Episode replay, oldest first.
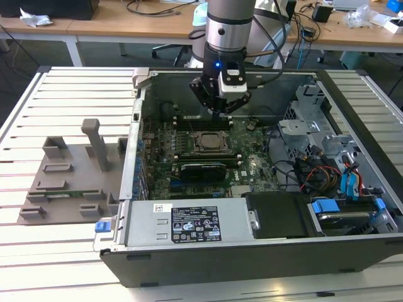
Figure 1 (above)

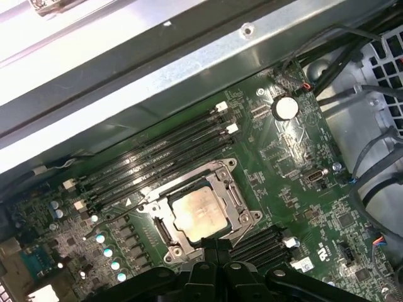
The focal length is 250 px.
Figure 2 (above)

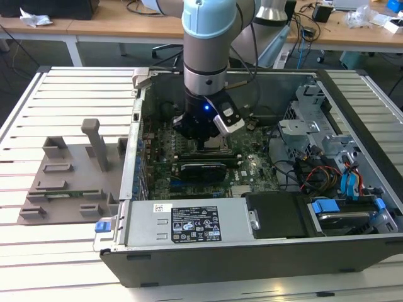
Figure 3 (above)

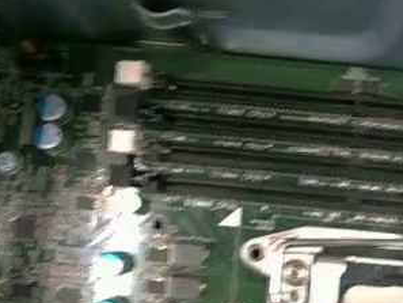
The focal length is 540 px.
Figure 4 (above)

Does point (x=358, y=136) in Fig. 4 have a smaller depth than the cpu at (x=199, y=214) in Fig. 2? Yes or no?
yes
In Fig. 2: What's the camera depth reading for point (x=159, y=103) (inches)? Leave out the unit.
6.1
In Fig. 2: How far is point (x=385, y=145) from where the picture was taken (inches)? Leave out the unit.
9.9
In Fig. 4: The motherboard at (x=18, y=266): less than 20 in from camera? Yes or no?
yes
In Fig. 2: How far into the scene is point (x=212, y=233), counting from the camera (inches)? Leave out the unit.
9.1
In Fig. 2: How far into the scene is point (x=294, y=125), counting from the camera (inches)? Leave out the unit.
9.2
